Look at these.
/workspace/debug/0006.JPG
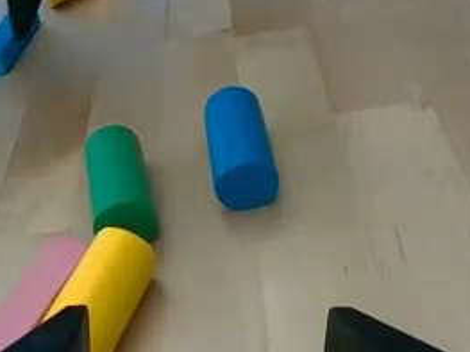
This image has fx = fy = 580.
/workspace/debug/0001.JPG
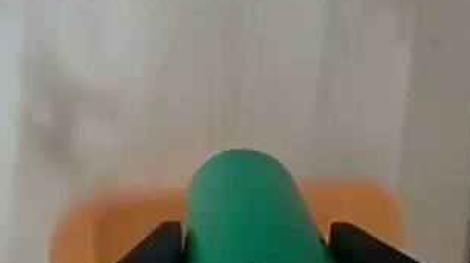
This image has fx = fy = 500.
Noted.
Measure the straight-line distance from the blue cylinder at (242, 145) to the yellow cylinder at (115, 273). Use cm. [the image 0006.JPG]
8.4 centimetres
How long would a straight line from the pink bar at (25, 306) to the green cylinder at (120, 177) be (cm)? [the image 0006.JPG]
7.3 centimetres
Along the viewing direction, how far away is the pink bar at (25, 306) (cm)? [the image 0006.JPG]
23.3 centimetres
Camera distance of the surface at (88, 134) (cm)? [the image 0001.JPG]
22.4 centimetres
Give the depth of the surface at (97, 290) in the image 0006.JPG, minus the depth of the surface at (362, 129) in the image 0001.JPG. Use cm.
-3.5 centimetres
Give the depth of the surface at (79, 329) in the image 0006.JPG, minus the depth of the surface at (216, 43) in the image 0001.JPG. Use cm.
-14.8 centimetres
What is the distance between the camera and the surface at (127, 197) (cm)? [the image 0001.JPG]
22.8 centimetres
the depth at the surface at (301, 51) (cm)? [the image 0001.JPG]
24.7 centimetres
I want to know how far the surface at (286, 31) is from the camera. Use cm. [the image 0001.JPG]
24.5 centimetres
